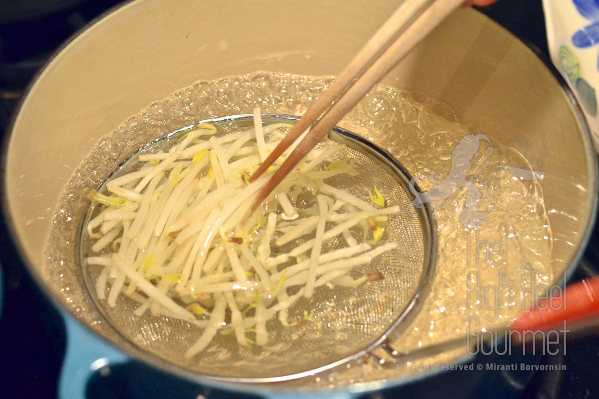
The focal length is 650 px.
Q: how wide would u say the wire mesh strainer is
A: 139 mm.
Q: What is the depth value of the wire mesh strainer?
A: 284 mm.
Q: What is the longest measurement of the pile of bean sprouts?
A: 136 mm.
